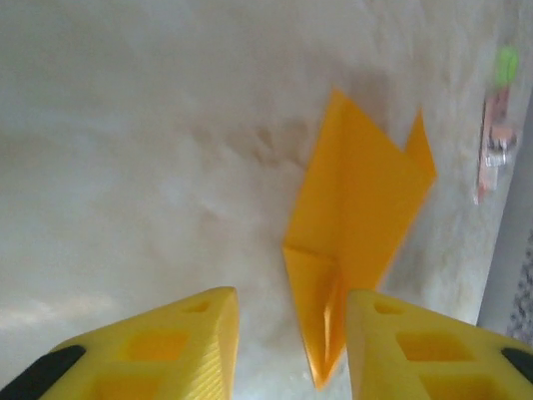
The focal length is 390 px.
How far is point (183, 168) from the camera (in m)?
0.160
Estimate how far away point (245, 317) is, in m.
0.207
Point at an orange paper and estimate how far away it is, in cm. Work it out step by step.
Position in the image: (365, 188)
Endpoints: (289, 225), (392, 258)
Size in the image = sqrt((392 - 289)**2 + (258 - 225)**2) = 108 px
True size ~ 6.2 cm
Depth = focal length * true size / size in the image = 390 * 6.2 / 108 = 22.4 cm
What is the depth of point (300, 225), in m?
0.227
